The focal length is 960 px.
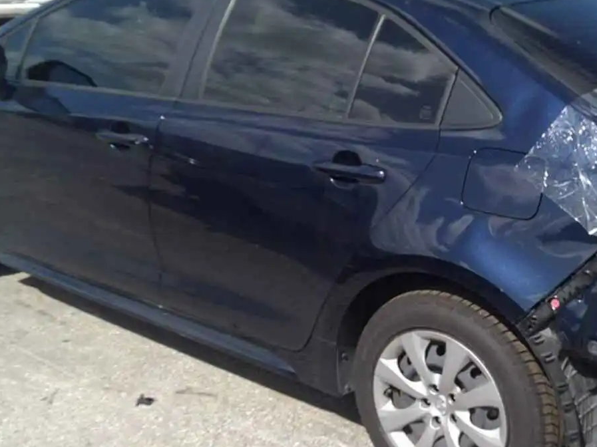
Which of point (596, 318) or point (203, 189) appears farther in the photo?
point (203, 189)

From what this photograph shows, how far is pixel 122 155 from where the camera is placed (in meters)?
3.83

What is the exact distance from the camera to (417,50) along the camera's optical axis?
3112 mm

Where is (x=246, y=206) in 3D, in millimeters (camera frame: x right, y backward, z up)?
(-177, -3412, 60)

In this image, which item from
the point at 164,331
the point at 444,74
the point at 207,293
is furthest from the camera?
the point at 164,331

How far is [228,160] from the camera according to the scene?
3.45 metres

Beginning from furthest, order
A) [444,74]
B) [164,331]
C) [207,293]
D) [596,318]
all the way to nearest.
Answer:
1. [164,331]
2. [207,293]
3. [444,74]
4. [596,318]

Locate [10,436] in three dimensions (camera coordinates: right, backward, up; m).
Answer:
(-1.03, -3.63, -0.77)

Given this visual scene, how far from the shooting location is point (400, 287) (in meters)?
3.11

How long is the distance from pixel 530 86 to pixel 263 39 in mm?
1095

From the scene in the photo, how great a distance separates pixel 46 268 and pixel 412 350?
6.55 feet

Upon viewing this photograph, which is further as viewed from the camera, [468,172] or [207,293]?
[207,293]

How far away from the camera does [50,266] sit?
437cm

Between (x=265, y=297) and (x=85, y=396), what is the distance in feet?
3.05

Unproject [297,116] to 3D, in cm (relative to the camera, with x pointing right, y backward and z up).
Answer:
(0, -334, 37)

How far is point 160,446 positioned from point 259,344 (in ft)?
1.64

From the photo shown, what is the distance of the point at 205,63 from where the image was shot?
3.66 metres

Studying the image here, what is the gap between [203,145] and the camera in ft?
11.6

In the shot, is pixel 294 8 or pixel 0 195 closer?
pixel 294 8

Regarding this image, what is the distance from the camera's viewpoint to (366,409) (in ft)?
10.7

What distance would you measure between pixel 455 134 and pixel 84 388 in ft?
6.27

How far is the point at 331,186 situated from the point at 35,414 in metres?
1.50

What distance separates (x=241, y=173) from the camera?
3.41 meters
